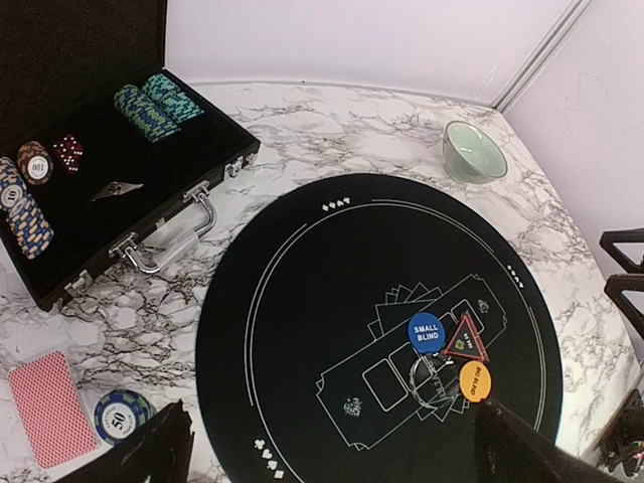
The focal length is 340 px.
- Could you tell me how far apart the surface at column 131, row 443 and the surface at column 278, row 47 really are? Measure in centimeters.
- about 54.3 centimeters
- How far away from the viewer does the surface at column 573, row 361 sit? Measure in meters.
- about 0.418 meters
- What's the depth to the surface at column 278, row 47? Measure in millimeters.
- about 468 millimeters
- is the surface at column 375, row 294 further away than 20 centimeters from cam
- yes
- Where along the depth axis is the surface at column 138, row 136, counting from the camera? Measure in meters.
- about 0.344 meters
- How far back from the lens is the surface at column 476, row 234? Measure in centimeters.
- about 46.7 centimeters
